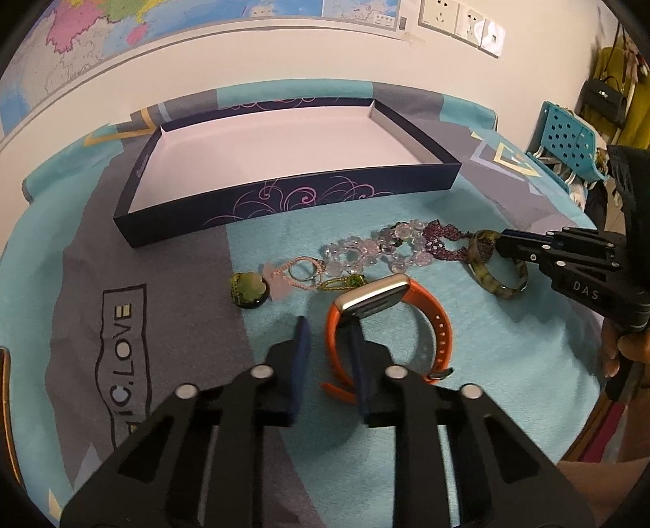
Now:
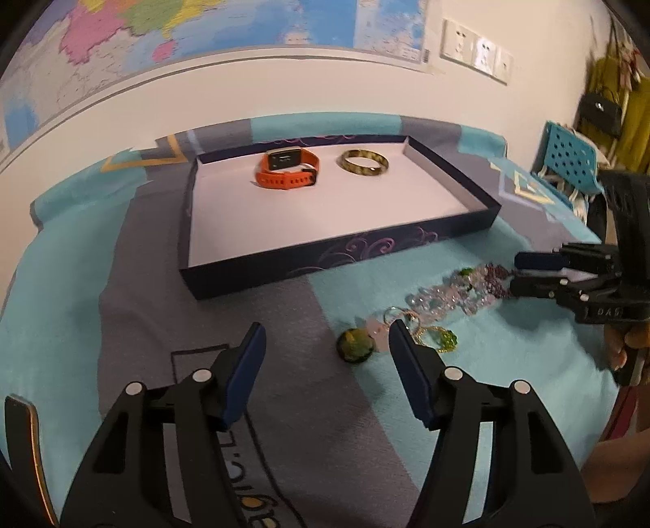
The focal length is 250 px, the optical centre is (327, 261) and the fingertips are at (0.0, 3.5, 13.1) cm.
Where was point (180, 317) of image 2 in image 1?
[116, 261]
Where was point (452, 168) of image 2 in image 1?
[412, 127]
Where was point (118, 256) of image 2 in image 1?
[85, 215]
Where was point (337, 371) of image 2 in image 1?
[227, 314]
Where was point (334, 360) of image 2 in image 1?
[228, 304]
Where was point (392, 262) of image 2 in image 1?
[316, 214]
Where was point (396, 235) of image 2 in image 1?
[317, 184]
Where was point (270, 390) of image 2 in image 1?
[166, 325]
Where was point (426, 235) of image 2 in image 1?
[357, 187]
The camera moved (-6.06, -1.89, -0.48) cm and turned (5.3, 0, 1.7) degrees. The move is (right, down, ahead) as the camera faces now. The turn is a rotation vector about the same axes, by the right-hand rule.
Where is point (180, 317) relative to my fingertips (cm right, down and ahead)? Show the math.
In image 1: (116, 261)
Lens distortion: too large to triangulate
Depth ≈ 14.3 cm
Right of the camera ≈ -9.7 cm
Down from the camera ≈ 3.7 cm
From the fingertips = (right, down, depth) - fingertips = (-9.7, 3.7, 14.3) - (0.0, 3.5, 13.1) = (-9.7, 0.2, 1.2) cm
Between the fingers? no
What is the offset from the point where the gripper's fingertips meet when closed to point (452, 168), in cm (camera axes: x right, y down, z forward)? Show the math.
In image 1: (412, 127)
Lens distortion: too large to triangulate
Depth ≈ 27.1 cm
Right of the camera ≈ 15.8 cm
Down from the camera ≈ -11.7 cm
From the fingertips = (right, down, depth) - fingertips = (15.8, -11.7, 27.1) - (0.0, 3.5, 13.1) = (15.8, -15.2, 14.0) cm
Between the fingers? no
